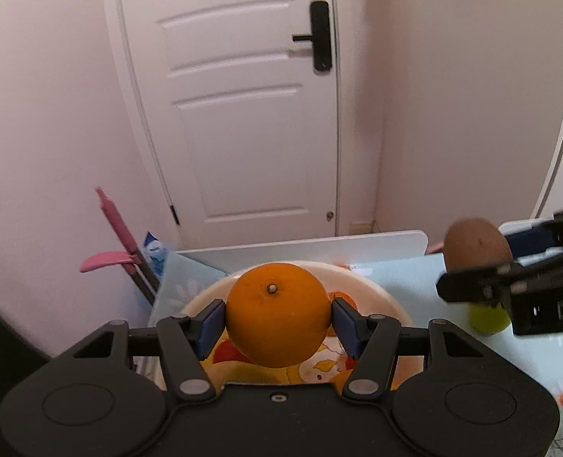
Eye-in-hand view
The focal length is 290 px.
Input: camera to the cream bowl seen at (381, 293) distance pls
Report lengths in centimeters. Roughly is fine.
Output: 22 cm
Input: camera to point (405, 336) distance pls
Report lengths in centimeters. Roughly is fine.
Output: 9 cm
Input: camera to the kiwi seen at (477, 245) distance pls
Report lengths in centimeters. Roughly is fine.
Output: 13 cm
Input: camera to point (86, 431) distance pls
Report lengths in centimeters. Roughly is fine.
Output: 4 cm
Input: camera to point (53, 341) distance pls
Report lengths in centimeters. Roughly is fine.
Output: 49 cm
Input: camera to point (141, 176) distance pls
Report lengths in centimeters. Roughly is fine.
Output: 109 cm
